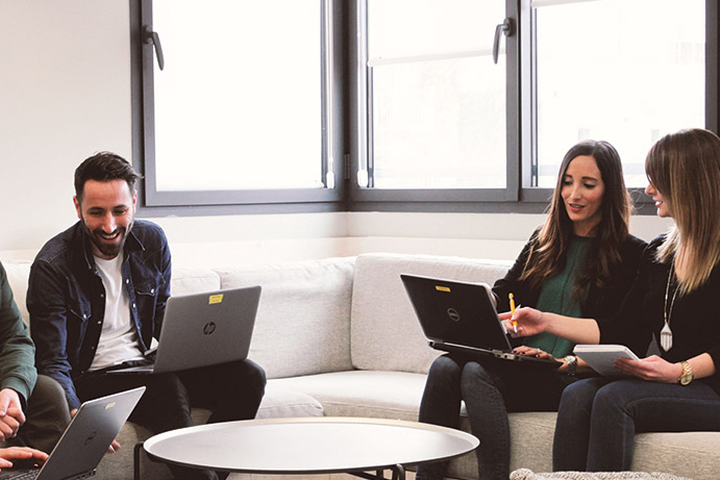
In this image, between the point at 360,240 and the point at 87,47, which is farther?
the point at 360,240

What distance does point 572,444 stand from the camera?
333 cm

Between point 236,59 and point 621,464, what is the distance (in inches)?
113

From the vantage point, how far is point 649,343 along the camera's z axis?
12.1 ft

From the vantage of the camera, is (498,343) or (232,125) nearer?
(498,343)

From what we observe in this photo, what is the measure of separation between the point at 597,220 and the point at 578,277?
20 cm

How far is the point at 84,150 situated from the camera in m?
4.80

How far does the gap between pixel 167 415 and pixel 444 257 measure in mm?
1432

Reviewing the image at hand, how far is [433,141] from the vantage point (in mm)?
5500

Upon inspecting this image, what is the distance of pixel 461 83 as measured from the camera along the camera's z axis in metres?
5.37

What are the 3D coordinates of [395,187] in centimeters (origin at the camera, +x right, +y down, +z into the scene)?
(16, -24, 562)

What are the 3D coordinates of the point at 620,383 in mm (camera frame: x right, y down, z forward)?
(699, 386, 3308)

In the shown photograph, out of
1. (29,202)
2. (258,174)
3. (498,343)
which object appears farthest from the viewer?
(258,174)

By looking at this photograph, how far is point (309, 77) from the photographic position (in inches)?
225

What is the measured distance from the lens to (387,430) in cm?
315

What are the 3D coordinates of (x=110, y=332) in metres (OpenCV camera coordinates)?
(-0.76, 0.28, 3.71)

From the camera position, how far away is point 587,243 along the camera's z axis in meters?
3.80

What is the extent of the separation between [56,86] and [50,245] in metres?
1.25

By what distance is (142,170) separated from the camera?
5014 millimetres

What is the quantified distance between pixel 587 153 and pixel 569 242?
28 cm

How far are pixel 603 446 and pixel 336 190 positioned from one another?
108 inches

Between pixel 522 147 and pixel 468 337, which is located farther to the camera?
pixel 522 147

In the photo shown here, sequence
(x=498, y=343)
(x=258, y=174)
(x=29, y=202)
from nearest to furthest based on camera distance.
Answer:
(x=498, y=343) → (x=29, y=202) → (x=258, y=174)
